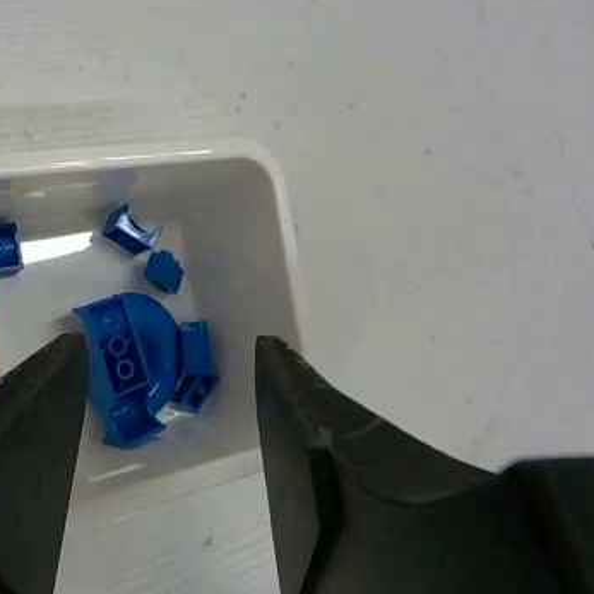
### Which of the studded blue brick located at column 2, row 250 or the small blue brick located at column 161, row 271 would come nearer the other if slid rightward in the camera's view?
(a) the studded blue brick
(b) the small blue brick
a

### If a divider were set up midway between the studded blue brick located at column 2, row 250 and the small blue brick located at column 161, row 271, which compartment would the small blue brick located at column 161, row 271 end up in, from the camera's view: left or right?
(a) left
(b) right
b

